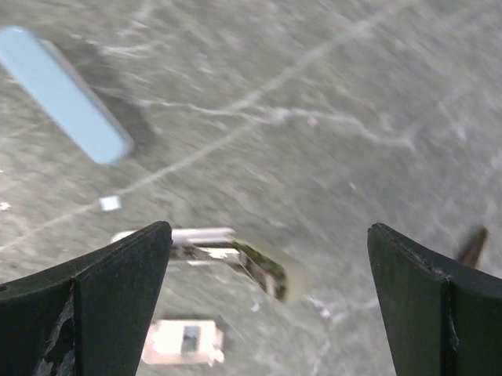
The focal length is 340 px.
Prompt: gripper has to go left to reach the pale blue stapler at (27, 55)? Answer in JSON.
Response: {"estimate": true}

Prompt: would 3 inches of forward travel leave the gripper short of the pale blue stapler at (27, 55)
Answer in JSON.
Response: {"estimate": true}

